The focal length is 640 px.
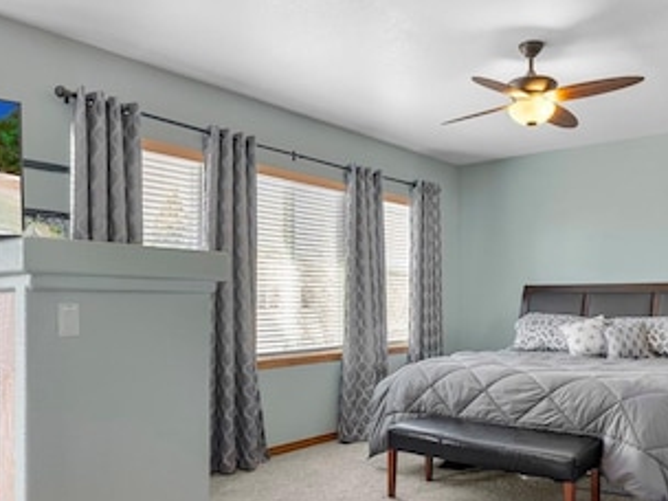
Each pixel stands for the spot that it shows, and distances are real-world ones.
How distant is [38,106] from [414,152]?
336 centimetres

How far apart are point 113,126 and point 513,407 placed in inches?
109

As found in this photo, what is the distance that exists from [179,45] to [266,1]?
32.2 inches

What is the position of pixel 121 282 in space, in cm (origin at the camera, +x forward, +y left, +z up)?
(235, 72, -12)

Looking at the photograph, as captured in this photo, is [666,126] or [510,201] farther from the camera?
[510,201]

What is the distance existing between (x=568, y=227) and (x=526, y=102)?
2.64 meters

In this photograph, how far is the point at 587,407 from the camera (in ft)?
10.4

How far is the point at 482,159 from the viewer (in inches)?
252

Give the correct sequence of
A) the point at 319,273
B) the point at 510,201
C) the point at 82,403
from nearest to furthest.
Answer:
1. the point at 82,403
2. the point at 319,273
3. the point at 510,201

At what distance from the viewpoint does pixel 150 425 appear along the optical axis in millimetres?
2421

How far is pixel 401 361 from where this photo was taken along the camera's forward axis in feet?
19.1

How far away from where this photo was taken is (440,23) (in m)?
3.41

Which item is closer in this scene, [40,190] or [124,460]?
[124,460]

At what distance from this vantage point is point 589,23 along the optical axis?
330cm

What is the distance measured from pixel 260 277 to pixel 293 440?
1.25 metres

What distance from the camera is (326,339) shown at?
527 centimetres

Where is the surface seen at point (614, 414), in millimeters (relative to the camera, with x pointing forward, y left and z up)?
(3054, -1422, -828)

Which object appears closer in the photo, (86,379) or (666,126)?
(86,379)

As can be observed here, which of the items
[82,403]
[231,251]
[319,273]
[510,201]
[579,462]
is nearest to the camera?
[82,403]

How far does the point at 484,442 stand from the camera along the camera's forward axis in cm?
314

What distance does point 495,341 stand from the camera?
20.6 ft

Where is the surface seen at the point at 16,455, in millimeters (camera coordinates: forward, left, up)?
(2161, 1004, -667)

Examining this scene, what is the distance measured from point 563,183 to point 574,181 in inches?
4.3
